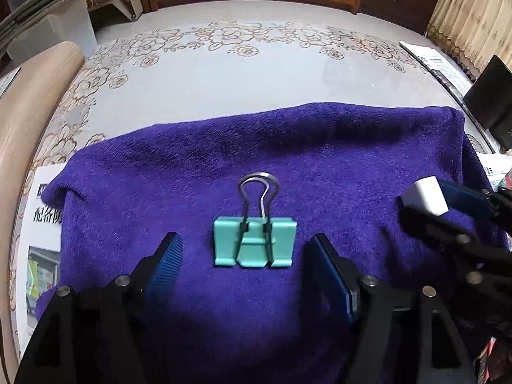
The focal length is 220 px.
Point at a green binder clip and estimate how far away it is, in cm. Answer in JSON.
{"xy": [250, 241], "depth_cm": 10.8}
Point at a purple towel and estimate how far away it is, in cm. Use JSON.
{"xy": [248, 332], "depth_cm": 9.8}
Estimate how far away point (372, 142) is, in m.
0.149
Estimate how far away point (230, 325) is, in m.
0.100
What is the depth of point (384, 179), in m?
0.142
